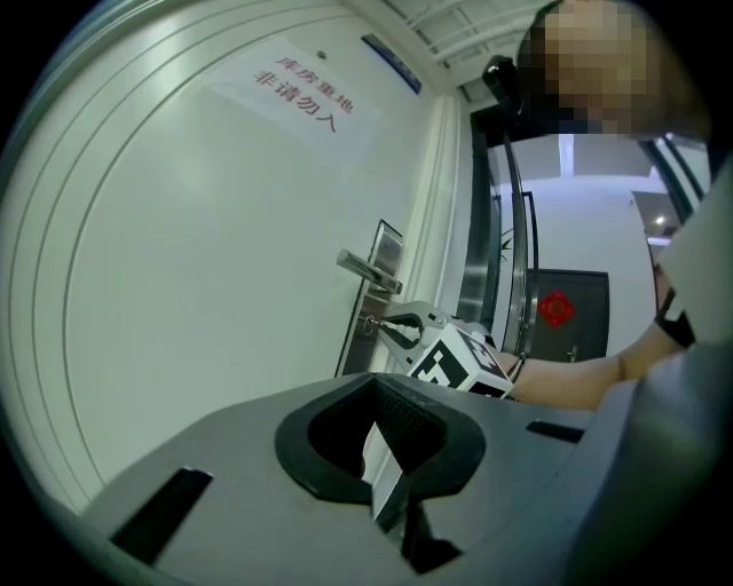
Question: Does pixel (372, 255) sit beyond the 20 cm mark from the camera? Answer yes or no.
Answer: yes

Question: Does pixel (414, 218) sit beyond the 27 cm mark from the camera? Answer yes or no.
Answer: yes

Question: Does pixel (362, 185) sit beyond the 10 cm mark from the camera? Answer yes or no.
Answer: yes

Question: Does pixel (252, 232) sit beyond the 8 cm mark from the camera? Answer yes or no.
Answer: yes

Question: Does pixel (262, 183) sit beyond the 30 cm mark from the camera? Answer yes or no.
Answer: no

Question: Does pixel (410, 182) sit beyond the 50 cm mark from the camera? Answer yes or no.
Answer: no

